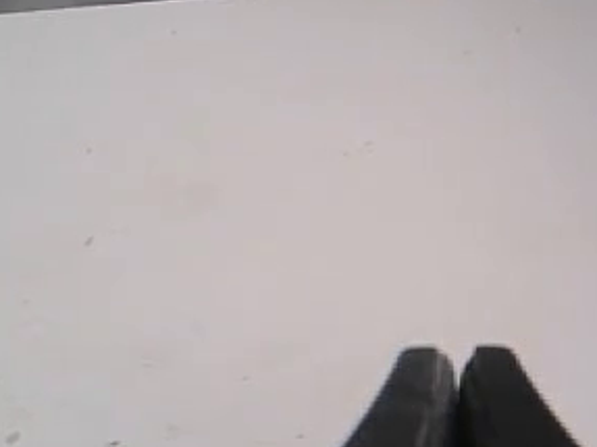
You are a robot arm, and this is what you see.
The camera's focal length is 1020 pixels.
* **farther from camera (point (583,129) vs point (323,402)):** Point (583,129).
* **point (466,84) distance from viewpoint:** 54.7 centimeters.
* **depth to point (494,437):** 9.8 centimeters.
